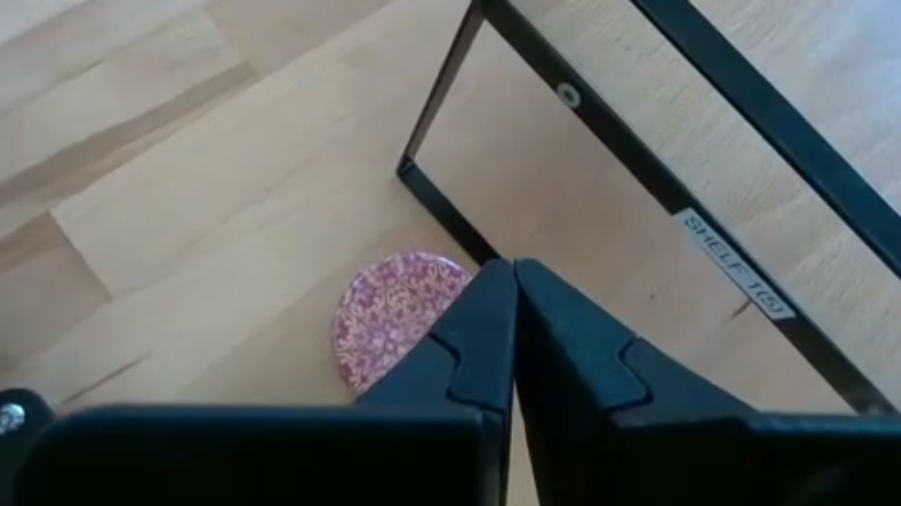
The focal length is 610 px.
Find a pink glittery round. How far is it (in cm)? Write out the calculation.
Location: (390, 318)
Edge pixels: (337, 358), (439, 256)
Size in pixels = √((439 − 337)² + (358 − 256)²) = 144 px
Real size ≈ 5.4 cm
Distance from the camera = focal length × real size ÷ size in pixels = 610 × 5.4 ÷ 144 = 22.9 cm
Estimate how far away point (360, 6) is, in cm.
31.7
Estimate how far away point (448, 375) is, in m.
0.064
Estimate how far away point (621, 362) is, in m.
0.067
